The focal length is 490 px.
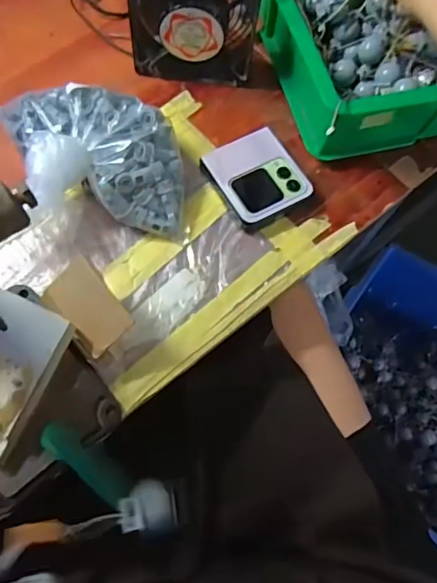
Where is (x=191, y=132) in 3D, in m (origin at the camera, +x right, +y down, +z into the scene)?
(-0.027, -0.164, 0.495)

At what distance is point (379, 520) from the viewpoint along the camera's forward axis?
0.427m

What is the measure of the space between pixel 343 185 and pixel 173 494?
335mm

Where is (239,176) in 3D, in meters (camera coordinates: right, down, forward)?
(0.019, -0.109, 0.457)

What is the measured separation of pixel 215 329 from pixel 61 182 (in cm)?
18.2

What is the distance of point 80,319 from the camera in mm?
381

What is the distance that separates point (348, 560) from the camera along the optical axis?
412mm

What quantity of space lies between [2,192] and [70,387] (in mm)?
176

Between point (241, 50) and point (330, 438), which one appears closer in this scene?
point (330, 438)

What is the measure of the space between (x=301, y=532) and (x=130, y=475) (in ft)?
0.506

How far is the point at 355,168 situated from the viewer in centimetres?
50.0

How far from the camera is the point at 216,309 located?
428mm

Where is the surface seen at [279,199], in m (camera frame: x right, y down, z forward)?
(0.057, -0.086, 0.458)

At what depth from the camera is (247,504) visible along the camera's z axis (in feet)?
1.468

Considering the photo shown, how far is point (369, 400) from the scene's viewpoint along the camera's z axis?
0.991 metres

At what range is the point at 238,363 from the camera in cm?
46.7

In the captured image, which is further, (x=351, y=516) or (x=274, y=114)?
(x=274, y=114)

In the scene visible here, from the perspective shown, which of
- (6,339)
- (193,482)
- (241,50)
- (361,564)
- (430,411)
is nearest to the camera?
(6,339)

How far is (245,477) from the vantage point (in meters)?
0.455

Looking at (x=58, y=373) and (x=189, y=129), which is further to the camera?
(x=189, y=129)

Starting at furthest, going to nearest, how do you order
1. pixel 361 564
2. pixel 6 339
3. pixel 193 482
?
1. pixel 193 482
2. pixel 361 564
3. pixel 6 339

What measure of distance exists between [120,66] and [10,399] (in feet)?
1.247

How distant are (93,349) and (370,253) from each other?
647 mm
